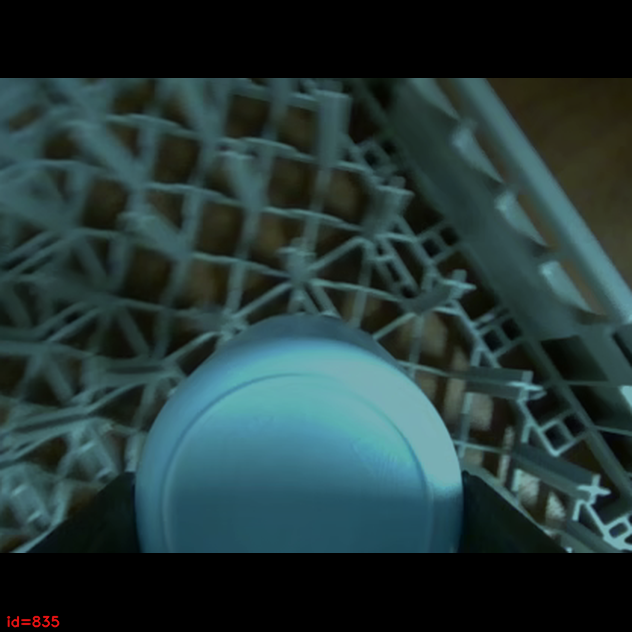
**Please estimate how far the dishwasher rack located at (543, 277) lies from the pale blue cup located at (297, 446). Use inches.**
8.4

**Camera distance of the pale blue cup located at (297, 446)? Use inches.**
3.2

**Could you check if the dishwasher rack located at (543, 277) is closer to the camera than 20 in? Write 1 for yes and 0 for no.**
1

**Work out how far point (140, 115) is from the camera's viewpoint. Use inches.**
12.3

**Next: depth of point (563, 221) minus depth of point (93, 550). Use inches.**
5.8

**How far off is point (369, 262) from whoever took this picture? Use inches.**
11.8

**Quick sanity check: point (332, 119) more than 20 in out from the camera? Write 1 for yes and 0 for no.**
0

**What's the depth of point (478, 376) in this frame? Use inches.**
10.2

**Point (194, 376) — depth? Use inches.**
3.4

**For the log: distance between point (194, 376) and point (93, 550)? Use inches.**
1.2

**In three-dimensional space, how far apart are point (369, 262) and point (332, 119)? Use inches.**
3.4

